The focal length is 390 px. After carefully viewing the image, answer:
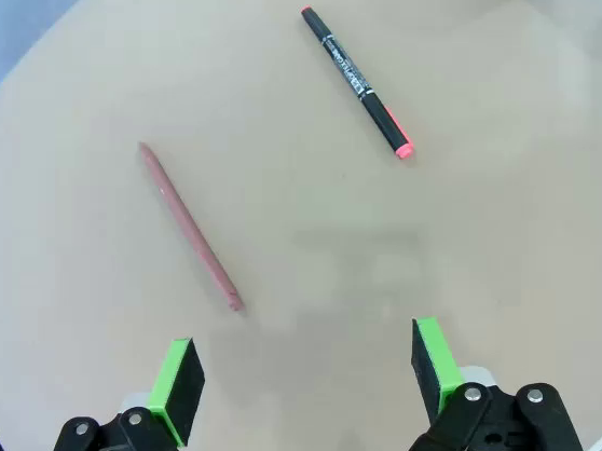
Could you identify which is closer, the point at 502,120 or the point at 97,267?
the point at 502,120

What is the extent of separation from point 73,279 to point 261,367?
16.7cm

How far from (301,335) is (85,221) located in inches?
7.48

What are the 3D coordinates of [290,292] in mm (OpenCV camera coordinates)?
(-7, 43, 250)

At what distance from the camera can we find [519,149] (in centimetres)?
23.7

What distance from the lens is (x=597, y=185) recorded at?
22.5 cm

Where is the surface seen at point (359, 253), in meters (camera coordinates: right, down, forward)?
(0.037, 0.017, 0.247)

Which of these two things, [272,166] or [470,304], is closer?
[470,304]

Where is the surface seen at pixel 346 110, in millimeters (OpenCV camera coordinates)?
(31, -78, 258)

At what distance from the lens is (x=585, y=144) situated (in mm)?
229

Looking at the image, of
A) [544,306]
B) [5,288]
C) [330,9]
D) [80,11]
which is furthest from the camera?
[80,11]

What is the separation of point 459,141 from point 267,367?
197 mm

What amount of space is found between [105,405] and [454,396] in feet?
0.909

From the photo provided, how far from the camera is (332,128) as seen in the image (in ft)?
0.847

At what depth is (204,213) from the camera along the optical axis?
0.265m

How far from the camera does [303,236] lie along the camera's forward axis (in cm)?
25.3

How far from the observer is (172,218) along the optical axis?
0.882 feet

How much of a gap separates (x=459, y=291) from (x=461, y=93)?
5.32 inches

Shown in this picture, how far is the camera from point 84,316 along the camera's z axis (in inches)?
10.71

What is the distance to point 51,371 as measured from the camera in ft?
0.893

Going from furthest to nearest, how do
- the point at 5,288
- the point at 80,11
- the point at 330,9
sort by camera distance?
the point at 80,11, the point at 5,288, the point at 330,9

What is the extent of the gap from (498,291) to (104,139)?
0.314 m

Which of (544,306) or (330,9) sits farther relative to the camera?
(330,9)
